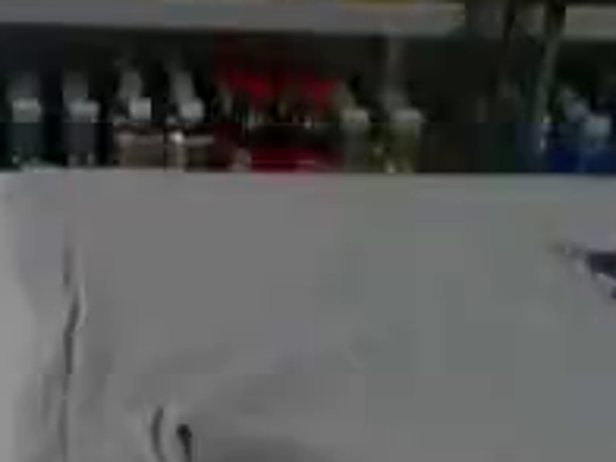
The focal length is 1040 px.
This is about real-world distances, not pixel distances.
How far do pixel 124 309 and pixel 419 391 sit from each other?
12.3cm

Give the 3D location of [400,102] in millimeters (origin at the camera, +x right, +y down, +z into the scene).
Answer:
(118, -176, 1477)

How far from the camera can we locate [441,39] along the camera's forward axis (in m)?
1.42

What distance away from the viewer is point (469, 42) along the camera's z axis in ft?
4.48

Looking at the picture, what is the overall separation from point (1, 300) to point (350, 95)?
3.588ft

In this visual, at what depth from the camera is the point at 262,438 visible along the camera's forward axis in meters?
0.36

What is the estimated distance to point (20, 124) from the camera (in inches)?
50.94

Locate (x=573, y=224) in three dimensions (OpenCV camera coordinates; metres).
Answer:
(0.134, -0.003, 0.574)

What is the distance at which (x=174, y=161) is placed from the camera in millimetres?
1352

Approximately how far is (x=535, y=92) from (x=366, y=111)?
256 millimetres

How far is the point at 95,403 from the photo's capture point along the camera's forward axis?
36.1 cm

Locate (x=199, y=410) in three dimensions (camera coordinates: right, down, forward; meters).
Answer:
(-0.039, 0.064, 0.366)

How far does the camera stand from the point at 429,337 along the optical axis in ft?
1.45

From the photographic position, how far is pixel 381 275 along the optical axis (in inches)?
19.34

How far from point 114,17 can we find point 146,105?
136 millimetres

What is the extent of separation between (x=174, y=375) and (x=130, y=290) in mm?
68

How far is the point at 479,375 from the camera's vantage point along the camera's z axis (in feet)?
1.38

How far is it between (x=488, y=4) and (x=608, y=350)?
0.93 meters
